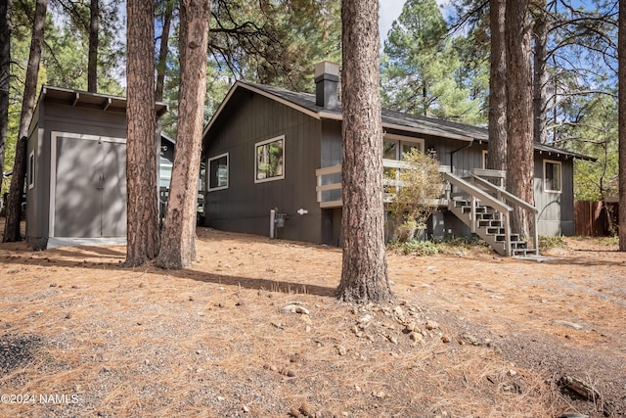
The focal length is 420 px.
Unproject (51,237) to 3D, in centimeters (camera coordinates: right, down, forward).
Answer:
(-493, 53, 795)

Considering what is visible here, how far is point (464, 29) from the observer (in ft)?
45.5

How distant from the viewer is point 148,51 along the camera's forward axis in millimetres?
5586

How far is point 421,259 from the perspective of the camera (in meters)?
7.22

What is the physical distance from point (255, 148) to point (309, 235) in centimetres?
363

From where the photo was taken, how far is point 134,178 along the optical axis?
17.6 feet

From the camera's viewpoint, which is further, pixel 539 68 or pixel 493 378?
pixel 539 68

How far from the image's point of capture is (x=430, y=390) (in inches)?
105

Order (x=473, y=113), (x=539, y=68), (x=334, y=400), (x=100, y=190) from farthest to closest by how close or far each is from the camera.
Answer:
(x=473, y=113)
(x=539, y=68)
(x=100, y=190)
(x=334, y=400)

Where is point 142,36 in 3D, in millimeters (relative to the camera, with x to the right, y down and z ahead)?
(-2254, -2273, 5574)

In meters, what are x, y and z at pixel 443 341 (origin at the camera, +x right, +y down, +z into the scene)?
(1.00, 1.01, 3.22)

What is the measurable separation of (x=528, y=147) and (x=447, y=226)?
2870mm

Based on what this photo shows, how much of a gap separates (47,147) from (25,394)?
7.21 m

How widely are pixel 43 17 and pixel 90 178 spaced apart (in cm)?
484

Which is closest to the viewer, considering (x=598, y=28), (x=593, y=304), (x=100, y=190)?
(x=593, y=304)

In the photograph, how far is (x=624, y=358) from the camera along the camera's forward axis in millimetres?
3047

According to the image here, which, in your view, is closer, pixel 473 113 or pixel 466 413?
pixel 466 413

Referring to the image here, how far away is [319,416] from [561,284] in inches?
173

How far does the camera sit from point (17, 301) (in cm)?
346

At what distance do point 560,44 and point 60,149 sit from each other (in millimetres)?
17739

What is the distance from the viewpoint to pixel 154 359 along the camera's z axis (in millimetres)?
2566

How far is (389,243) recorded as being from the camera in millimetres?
8695

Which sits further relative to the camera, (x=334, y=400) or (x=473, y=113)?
(x=473, y=113)
